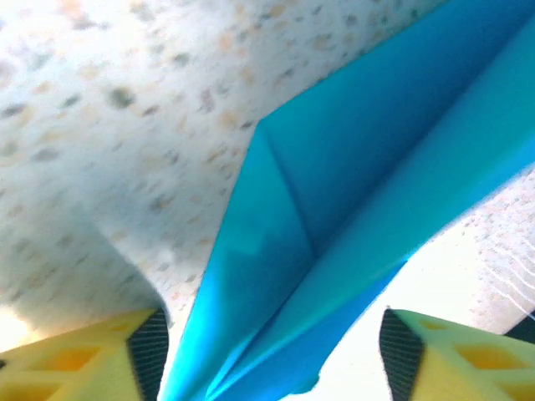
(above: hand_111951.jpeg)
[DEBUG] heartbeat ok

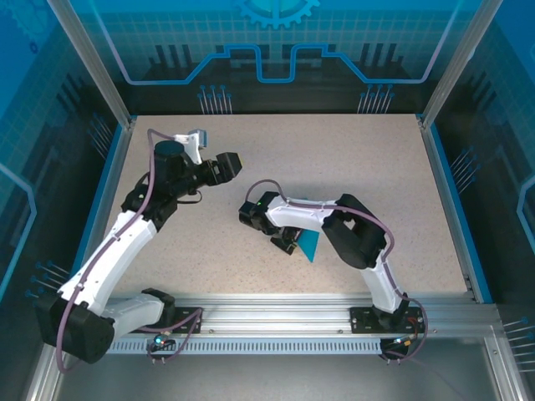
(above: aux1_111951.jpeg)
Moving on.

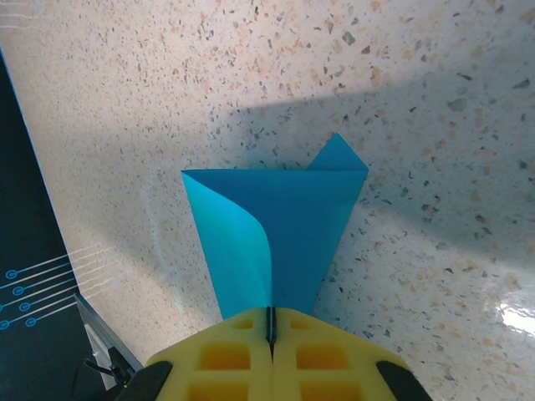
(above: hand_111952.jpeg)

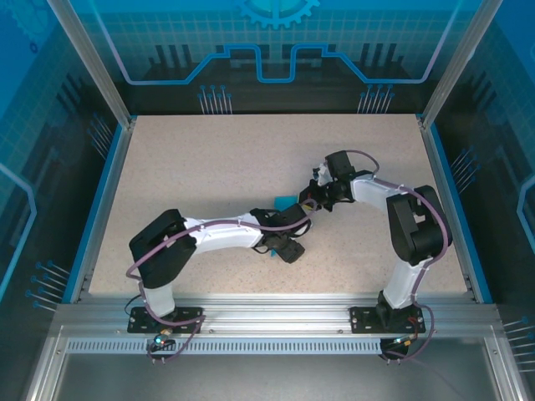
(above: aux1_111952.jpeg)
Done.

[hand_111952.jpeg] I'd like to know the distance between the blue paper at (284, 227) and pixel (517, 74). 7.6 cm
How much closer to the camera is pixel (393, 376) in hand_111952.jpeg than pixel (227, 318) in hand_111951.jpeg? 4.6 cm
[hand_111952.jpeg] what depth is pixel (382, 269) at 12.2 cm
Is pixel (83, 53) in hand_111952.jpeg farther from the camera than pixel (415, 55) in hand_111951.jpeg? yep
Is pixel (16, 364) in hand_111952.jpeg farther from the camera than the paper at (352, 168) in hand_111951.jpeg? yep
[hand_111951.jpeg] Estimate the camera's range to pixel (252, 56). 6.3 cm
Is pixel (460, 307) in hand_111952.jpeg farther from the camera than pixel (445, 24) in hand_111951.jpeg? yep
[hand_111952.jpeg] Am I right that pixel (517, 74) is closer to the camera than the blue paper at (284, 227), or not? yep
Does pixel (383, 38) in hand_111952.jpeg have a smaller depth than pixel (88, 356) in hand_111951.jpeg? nope
